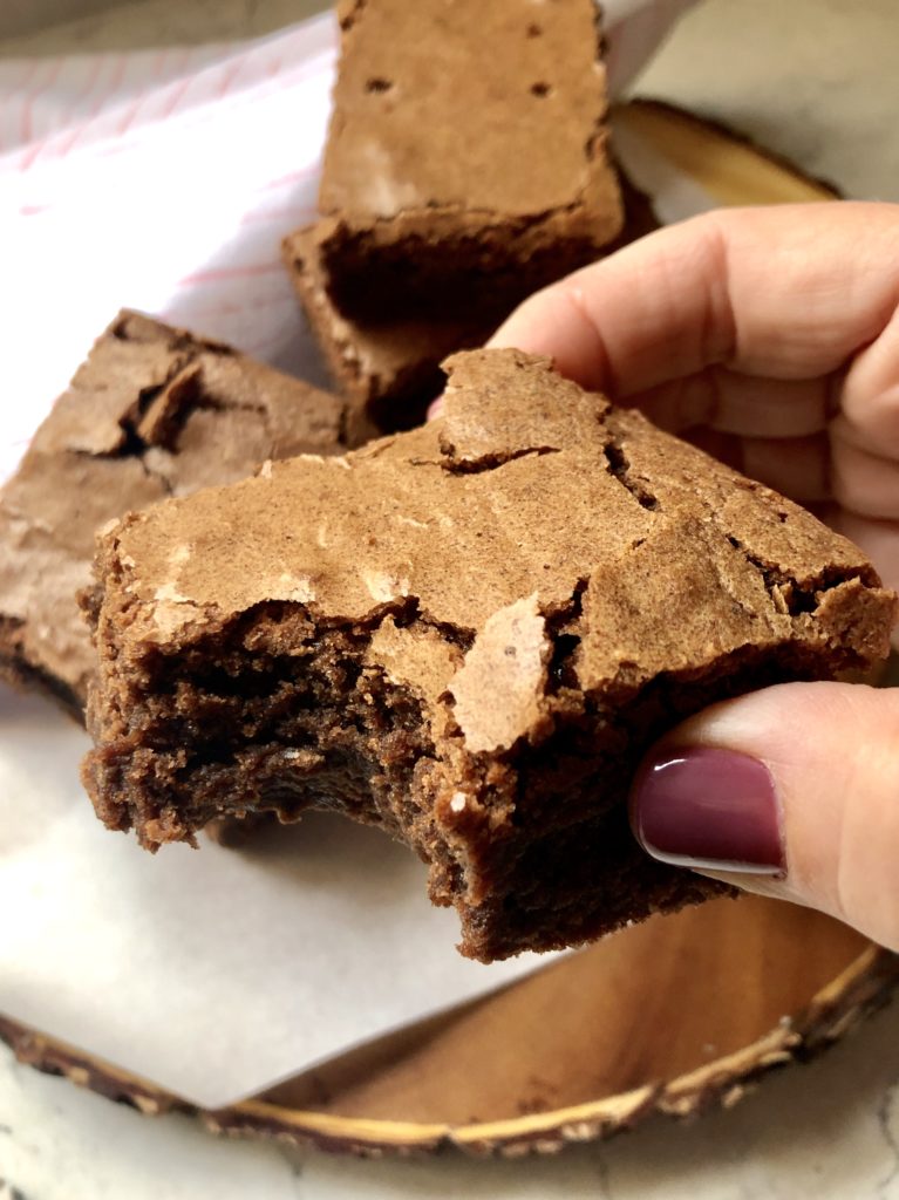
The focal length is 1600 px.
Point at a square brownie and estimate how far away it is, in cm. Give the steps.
Location: (462, 645)
Endpoints: (90, 699), (883, 591)
Span in the image = sqrt((883 - 90)**2 + (699 - 591)**2) = 800 px
Actual span ~ 7.0 cm
Distance = focal length * actual span / span in the image = 1600 * 7.0 / 800 = 14.0 cm
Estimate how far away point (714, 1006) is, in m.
0.18
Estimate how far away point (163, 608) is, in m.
0.14
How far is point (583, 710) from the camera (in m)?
0.13
